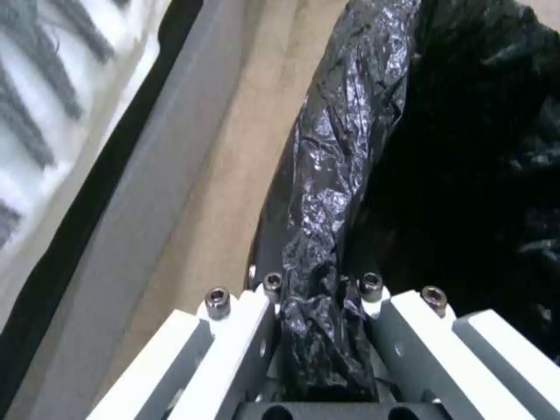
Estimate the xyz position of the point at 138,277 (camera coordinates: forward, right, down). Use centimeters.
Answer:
(53.6, -27.1, 9.2)

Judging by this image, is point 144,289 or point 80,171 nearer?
point 80,171

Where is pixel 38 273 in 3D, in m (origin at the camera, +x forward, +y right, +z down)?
(0.322, -0.278, 0.052)

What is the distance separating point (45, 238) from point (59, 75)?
0.127 m

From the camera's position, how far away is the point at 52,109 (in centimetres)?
26.9

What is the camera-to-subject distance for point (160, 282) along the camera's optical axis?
0.569 m

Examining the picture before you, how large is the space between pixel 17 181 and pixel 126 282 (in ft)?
0.958

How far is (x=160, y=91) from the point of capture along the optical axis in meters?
0.528

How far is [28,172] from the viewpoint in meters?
0.252

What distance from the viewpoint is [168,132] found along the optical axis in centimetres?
54.1

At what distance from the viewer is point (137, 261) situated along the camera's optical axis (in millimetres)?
523

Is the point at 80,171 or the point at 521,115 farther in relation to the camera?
the point at 80,171

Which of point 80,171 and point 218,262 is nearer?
point 80,171

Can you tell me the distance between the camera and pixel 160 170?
0.537 meters

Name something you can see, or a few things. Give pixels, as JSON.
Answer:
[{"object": "black bag", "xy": [332, 193]}]

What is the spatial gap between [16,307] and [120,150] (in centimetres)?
20.3

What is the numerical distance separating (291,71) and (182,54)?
337 millimetres

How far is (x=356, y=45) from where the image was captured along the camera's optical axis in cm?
12.0
